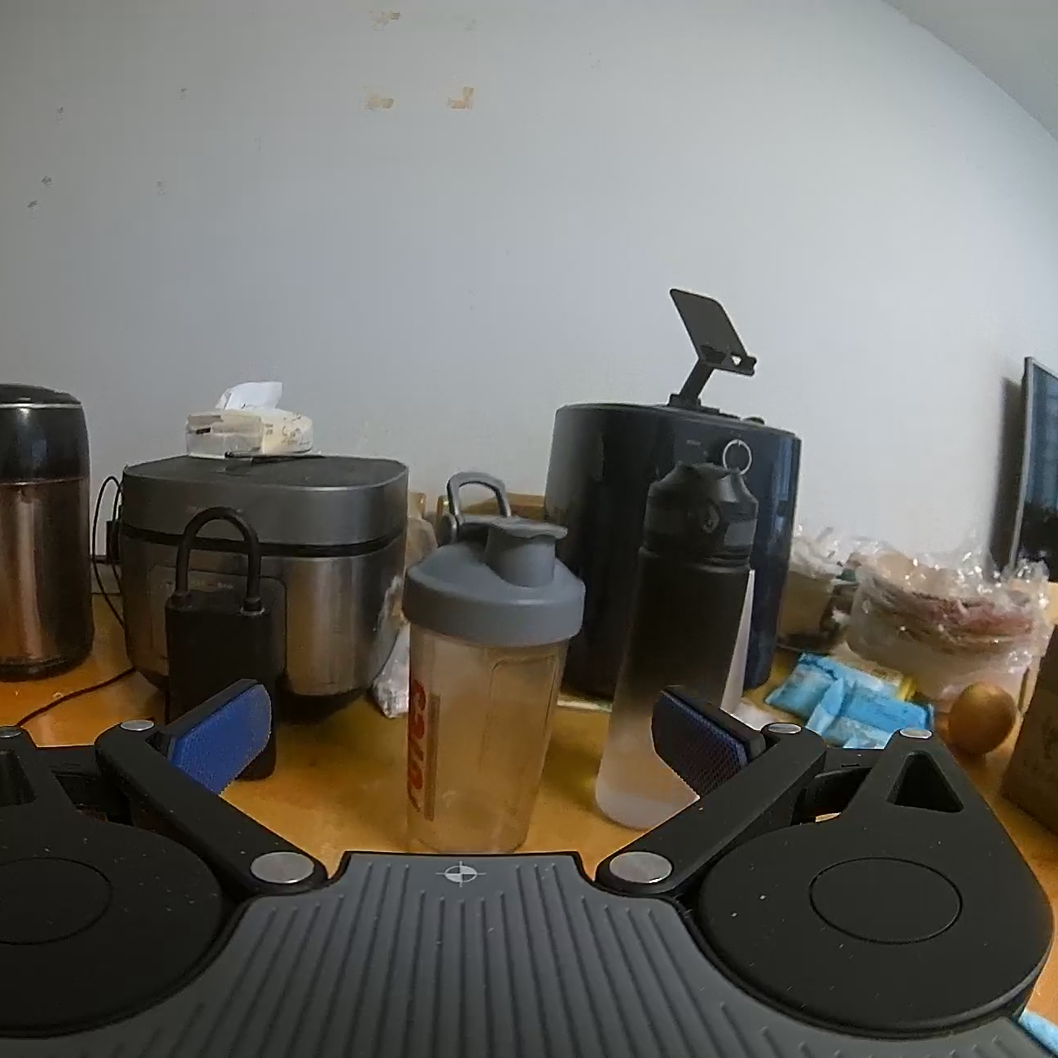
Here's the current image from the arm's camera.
Q1. Work out how long the grey lid at (497, 592) is. Tell me briefly.
A1. Probably 8.9 cm.

Q2. Edge to edge, how wide is the grey lid at (497, 592)? Tell me briefly.
A2. Somewhere near 5.9 cm.

Q3. I need to know which is nearer the camera, the grey lid at (497, 592) or the kettle at (14, 582). Answer in a sentence.
A3. The grey lid is closest.

